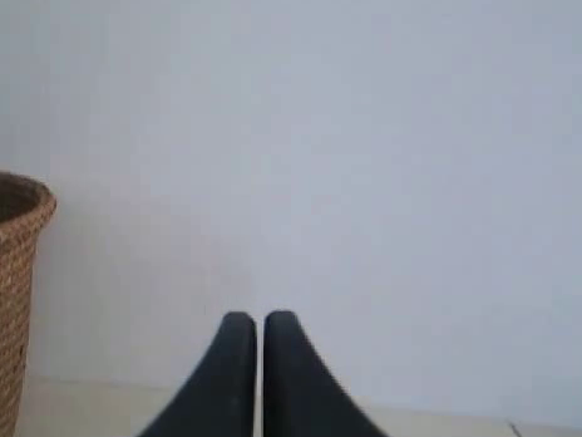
Which one is closer to the lens, the spot at pixel x=448, y=91 or the spot at pixel x=185, y=420, in this image?
spot at pixel x=185, y=420
Let me check the distance from the spot at pixel x=450, y=314 to the spot at pixel x=181, y=54. [meters] Roughly is fine.
0.41
How far is the spot at pixel x=154, y=182 from me, looking through this camera? [meters] Roughly is fine.
0.65
is the spot at pixel x=504, y=403 nearer to camera compared to the spot at pixel x=181, y=54
Answer yes or no.
No.
What's the spatial distance between the spot at pixel x=154, y=182 and the spot at pixel x=185, y=420? [meters] Roughly is fine.
0.59
So how far away from us is the spot at pixel x=452, y=99 in this picture? [meters] Roughly is fine.
0.63
how far away is the spot at pixel x=450, y=314 from the camera in this shot
[meters] Roughly is fine.
0.72
Please give distance of the spot at pixel x=452, y=99 from the spot at pixel x=504, y=403. [meters] Roughly is fine.
0.38
